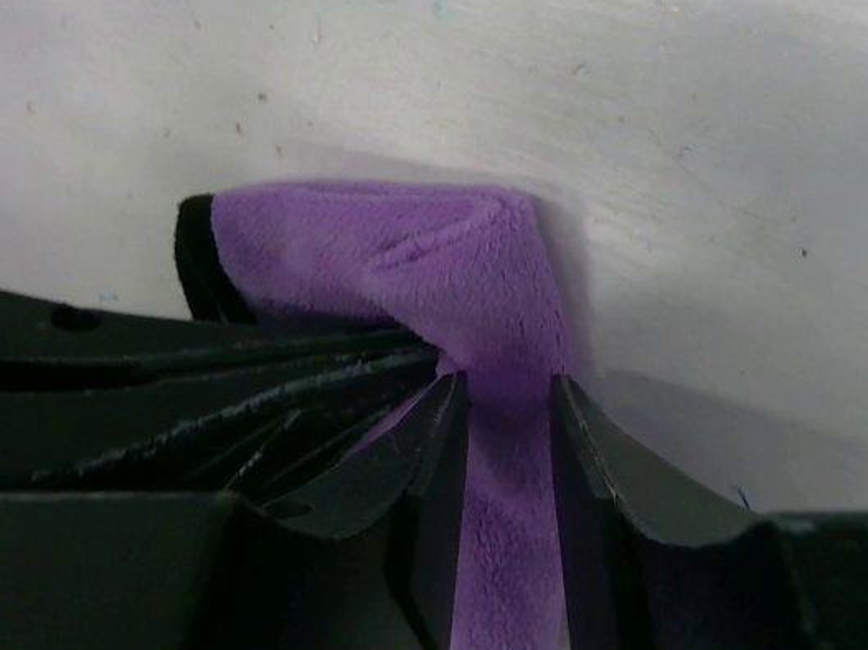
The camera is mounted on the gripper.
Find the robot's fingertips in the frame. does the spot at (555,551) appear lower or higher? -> lower
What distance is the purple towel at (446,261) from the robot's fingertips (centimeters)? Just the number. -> 3.2
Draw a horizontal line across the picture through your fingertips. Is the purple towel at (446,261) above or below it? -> above
